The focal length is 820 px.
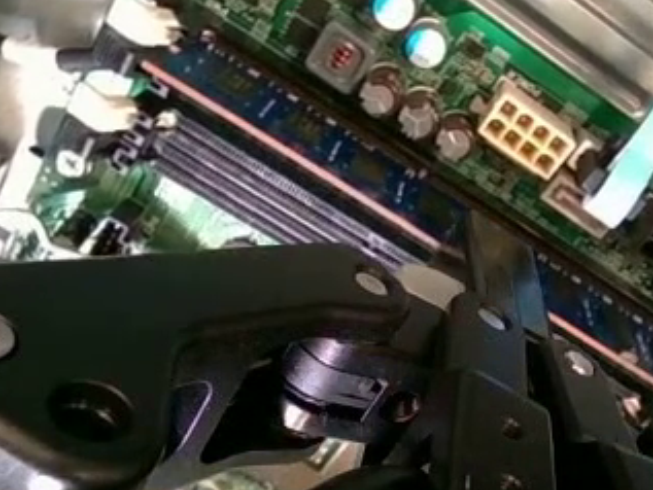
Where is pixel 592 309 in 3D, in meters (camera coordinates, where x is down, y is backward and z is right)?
(0.014, -0.169, 0.057)

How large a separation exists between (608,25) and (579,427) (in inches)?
4.20

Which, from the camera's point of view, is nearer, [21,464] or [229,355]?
[21,464]

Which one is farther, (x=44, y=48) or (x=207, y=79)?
(x=44, y=48)

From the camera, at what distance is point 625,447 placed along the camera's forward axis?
95 mm

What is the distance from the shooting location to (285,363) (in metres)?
0.107

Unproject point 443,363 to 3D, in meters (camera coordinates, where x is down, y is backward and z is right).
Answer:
(0.016, -0.106, 0.015)

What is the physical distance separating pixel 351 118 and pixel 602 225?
0.059 meters

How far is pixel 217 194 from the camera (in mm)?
190

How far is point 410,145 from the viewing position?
0.173 metres

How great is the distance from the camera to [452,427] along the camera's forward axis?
86 millimetres

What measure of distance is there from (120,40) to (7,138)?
2.36 inches

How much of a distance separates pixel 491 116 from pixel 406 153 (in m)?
0.020

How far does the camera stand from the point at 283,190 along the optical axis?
7.34 inches

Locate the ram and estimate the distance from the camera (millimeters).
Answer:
[305,141], 159 millimeters

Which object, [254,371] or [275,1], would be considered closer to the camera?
[254,371]

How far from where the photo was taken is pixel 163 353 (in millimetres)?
83

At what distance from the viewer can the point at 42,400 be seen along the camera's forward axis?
71mm
